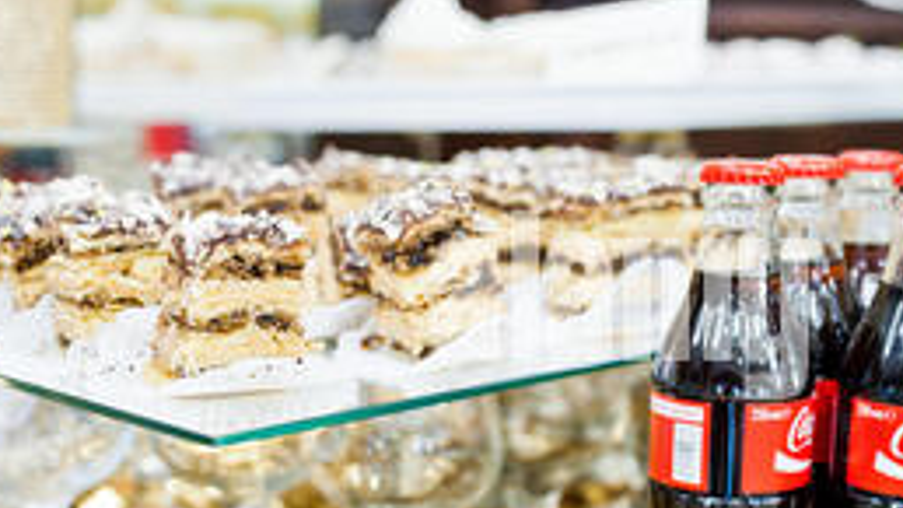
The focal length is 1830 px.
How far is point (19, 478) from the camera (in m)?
0.784
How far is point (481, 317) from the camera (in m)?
0.694
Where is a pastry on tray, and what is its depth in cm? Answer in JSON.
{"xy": [232, 292], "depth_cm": 64.1}
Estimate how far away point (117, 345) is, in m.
0.641
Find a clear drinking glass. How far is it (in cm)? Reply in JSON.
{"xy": [411, 506], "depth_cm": 74.6}
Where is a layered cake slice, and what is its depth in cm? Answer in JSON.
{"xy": [421, 264], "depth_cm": 67.4}
